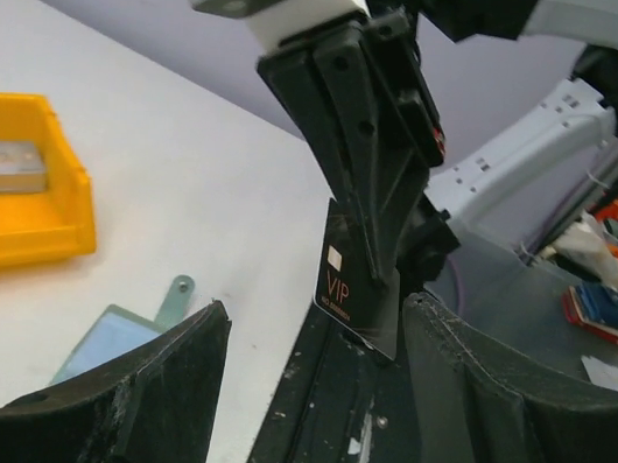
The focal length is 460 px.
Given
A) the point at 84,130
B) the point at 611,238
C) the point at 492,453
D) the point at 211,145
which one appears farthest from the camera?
the point at 611,238

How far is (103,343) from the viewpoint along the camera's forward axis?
400 millimetres

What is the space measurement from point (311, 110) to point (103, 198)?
1.238 feet

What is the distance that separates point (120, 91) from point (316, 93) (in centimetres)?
56.7

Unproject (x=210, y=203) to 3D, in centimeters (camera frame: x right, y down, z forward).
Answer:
(-12.5, -3.5, 59.1)

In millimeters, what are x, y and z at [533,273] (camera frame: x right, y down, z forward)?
(394, 74, 775)

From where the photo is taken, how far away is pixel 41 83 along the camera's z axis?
636mm

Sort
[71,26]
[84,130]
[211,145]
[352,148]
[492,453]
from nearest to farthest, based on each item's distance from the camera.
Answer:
[492,453] → [352,148] → [84,130] → [211,145] → [71,26]

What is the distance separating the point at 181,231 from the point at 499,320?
0.46 metres

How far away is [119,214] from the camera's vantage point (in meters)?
0.52

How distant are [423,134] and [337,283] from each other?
3.75 inches

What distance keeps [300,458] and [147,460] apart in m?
0.34

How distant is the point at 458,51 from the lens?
2.260 ft

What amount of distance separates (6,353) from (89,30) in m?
0.62

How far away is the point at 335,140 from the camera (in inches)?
9.13

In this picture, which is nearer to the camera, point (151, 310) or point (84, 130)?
point (151, 310)

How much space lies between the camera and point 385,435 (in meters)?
0.43

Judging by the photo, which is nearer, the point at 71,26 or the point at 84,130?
the point at 84,130

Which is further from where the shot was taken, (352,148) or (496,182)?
(496,182)

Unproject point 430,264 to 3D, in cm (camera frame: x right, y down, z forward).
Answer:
(13.0, 3.5, 48.0)

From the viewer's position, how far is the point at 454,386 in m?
0.09

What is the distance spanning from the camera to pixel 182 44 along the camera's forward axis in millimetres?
800

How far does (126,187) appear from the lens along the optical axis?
555 mm
